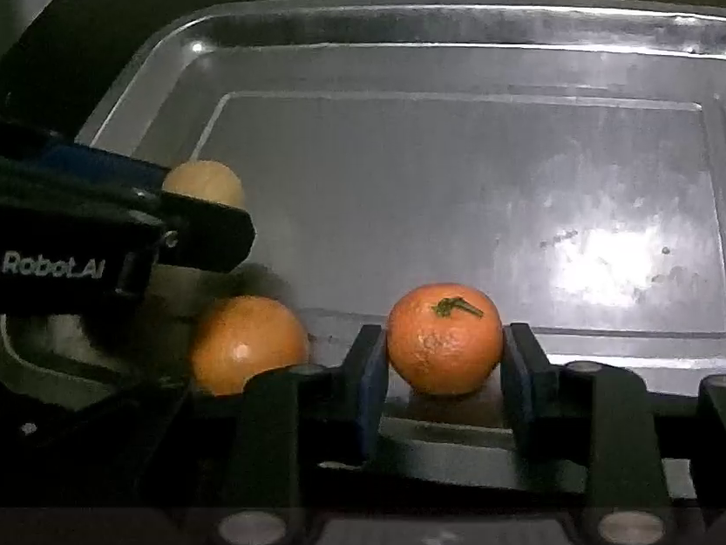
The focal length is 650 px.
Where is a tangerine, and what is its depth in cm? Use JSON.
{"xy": [444, 339], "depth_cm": 13.6}
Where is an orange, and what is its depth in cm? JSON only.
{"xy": [247, 344], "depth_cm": 16.1}
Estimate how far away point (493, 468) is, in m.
0.147
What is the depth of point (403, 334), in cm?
14.0
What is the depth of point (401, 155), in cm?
23.8
